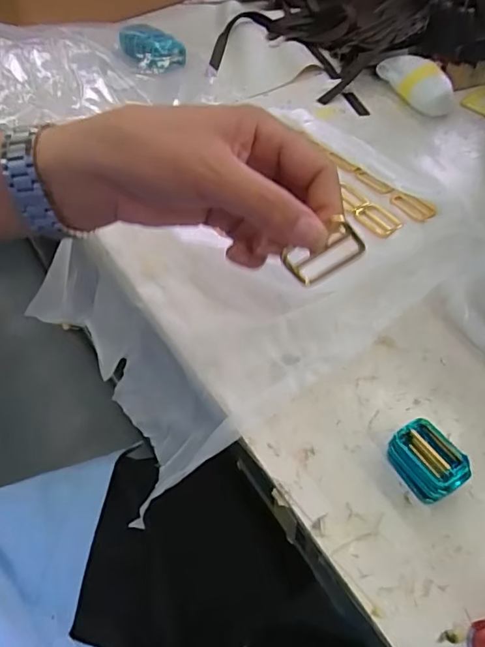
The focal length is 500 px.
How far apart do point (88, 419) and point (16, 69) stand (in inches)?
37.09

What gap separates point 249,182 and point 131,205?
0.073 m

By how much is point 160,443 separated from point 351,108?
484mm

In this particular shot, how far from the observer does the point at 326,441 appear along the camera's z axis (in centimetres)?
34.9

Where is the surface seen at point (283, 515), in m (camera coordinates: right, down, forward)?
(0.030, 0.138, 0.361)

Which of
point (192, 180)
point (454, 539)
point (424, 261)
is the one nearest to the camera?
point (192, 180)

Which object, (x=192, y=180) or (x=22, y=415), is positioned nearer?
(x=192, y=180)

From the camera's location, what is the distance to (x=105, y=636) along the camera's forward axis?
13.40 inches

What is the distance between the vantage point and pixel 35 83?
0.559 meters

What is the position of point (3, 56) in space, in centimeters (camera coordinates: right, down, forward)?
(-25.6, -28.6, 53.8)

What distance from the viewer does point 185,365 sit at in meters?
0.393

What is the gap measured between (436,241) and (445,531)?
9.65 inches

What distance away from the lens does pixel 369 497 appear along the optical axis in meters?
0.327

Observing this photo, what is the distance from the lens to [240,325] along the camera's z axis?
404 mm

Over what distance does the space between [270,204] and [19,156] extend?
139 millimetres

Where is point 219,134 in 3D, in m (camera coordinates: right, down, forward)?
(-0.012, -0.101, 0.268)

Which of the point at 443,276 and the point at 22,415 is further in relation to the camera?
the point at 22,415

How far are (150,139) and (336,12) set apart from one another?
25.61 inches

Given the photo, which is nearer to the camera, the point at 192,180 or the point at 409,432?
the point at 192,180

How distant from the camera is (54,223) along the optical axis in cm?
29.1

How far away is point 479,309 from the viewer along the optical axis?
0.387 metres

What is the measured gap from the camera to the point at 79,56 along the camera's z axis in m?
0.602

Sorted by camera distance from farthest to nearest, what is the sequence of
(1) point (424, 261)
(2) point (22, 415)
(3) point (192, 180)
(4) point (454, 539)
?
(2) point (22, 415)
(1) point (424, 261)
(4) point (454, 539)
(3) point (192, 180)
